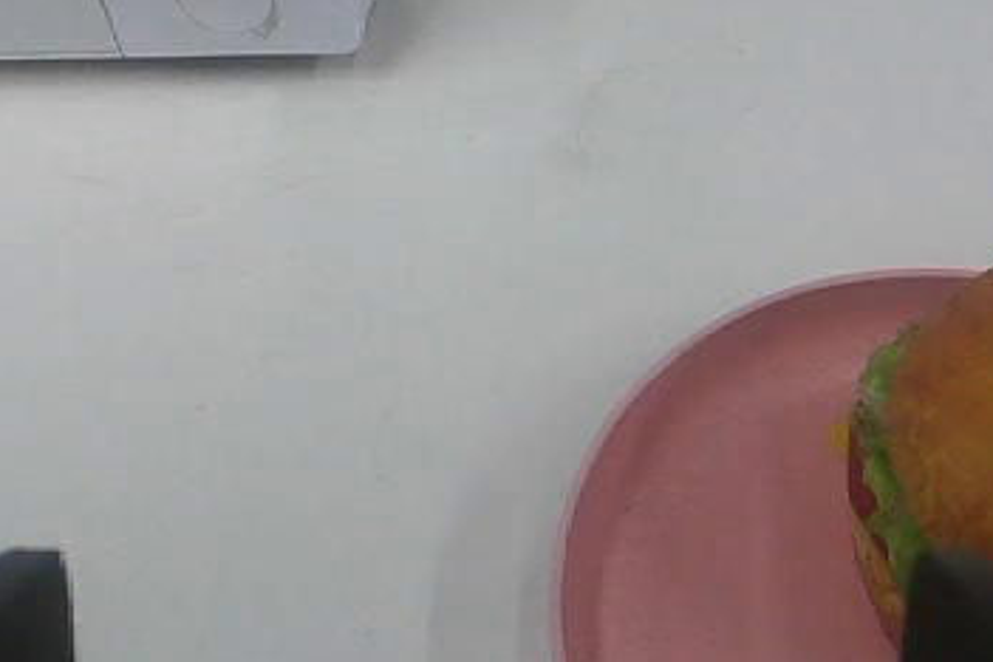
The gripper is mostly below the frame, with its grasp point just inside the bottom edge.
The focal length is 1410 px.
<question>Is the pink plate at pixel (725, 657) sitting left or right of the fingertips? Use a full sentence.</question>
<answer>Relative to my fingers, the pink plate at pixel (725, 657) is on my right.</answer>
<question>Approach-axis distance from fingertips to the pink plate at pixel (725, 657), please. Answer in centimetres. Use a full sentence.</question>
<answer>Along the tool axis, the pink plate at pixel (725, 657) sits beyond the tool tip by 20.1 cm.</answer>
